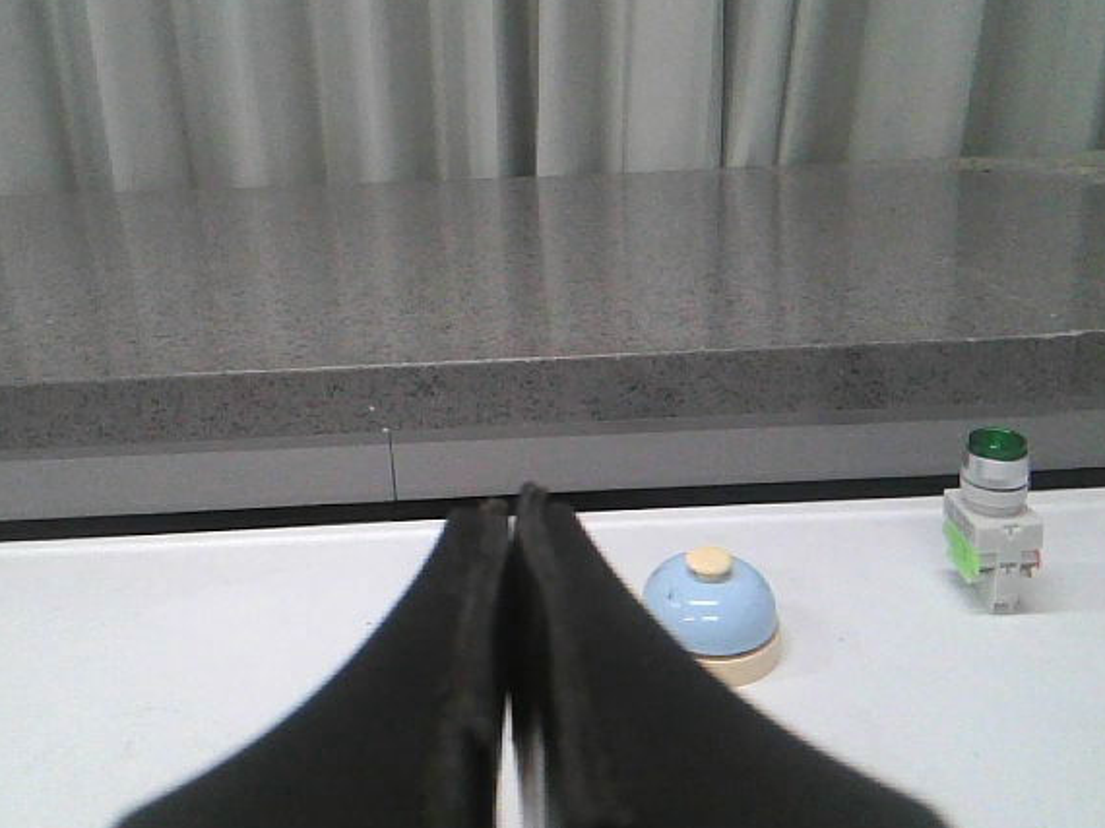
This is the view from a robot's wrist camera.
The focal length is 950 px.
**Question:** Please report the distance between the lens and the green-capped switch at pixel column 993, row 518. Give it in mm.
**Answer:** 431 millimetres

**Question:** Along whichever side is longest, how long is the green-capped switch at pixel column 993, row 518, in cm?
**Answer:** 8.5 centimetres

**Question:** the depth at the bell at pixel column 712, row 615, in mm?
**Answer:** 402 millimetres

